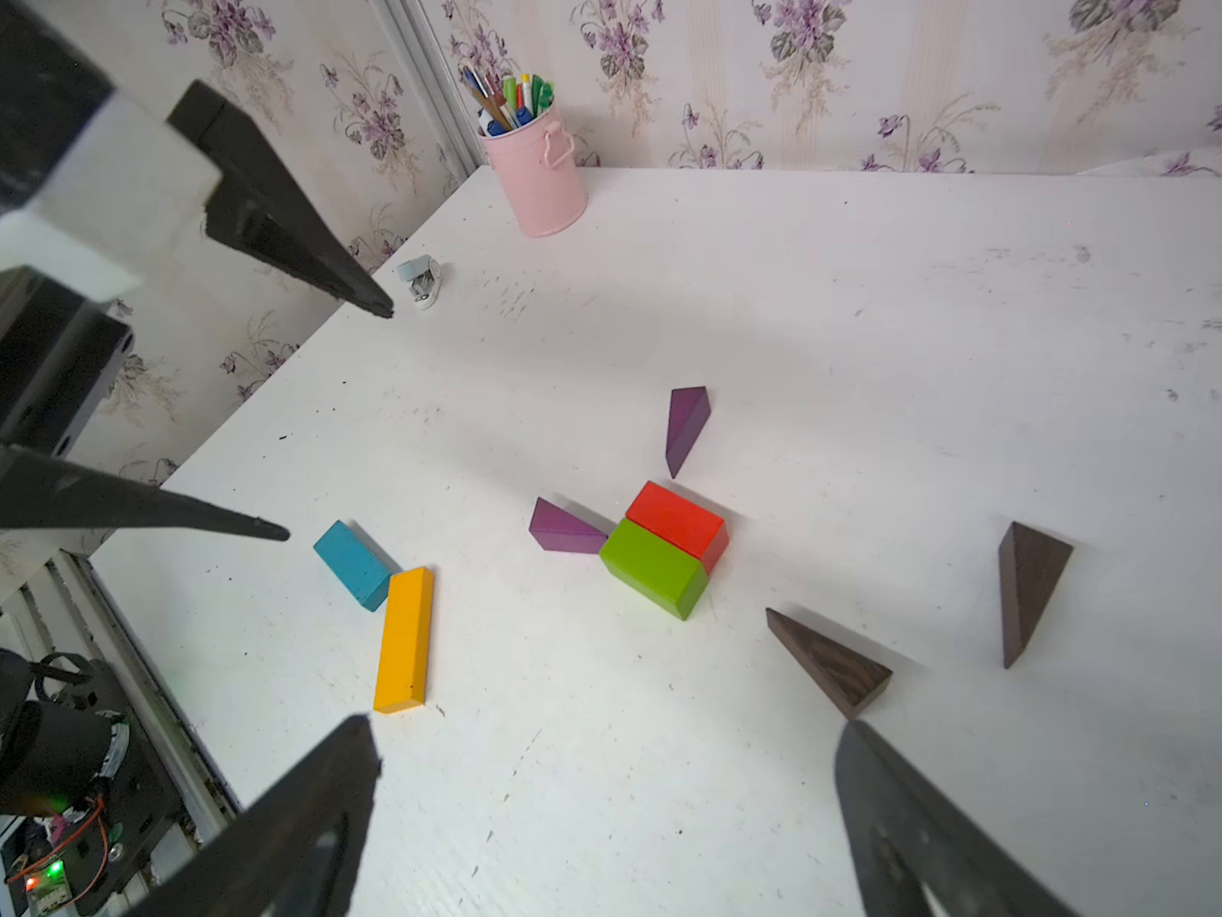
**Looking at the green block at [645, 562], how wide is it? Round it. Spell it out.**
three centimetres

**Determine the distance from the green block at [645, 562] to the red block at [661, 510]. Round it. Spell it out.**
three centimetres

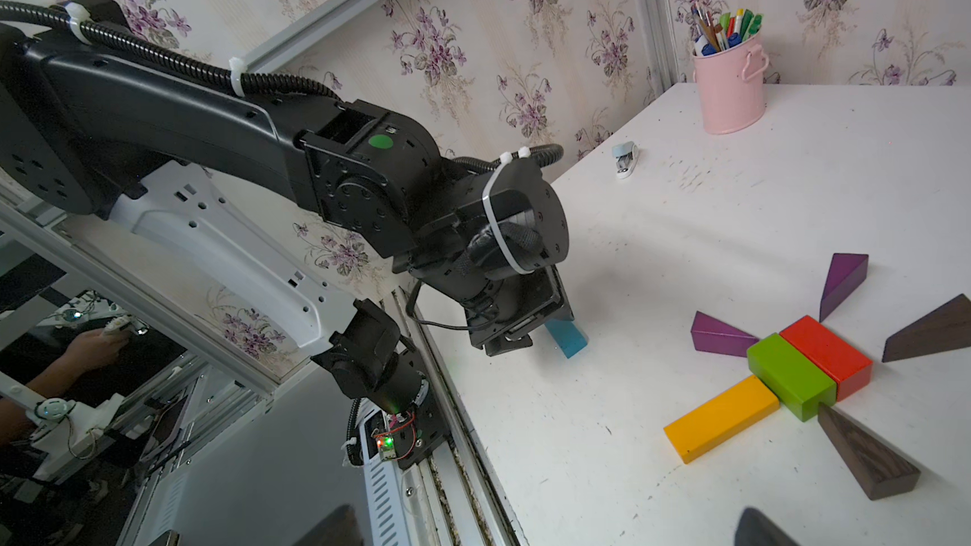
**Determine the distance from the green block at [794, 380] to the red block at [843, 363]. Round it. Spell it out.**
four centimetres

